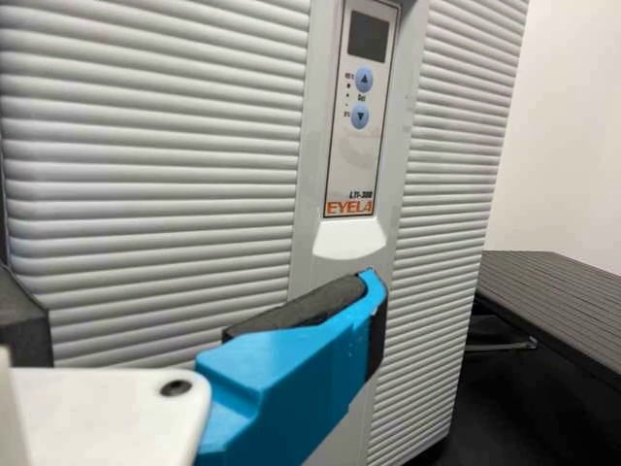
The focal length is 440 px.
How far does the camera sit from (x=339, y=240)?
0.780 ft

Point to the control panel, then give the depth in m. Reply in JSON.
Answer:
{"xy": [362, 117], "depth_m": 0.229}

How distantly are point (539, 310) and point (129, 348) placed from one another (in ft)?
1.19

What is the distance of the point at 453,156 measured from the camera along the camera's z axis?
0.28 meters

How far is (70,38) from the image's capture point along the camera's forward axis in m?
0.15

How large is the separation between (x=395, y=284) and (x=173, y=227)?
0.492ft

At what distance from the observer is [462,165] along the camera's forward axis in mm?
290

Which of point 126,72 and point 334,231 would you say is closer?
point 126,72

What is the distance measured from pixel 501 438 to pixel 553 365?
18.3 centimetres

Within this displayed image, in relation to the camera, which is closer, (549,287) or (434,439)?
(434,439)

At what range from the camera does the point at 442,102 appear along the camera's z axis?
0.867 ft

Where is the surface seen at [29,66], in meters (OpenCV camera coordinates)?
(-0.091, -0.053, 0.143)

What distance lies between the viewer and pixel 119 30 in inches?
6.10

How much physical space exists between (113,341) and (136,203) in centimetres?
5.7

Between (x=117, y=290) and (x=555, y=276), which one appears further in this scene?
(x=555, y=276)

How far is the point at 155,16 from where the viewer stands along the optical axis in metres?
0.16

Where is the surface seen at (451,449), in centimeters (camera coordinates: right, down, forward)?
(12.7, 19.3, 38.6)

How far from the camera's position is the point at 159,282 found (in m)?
0.18
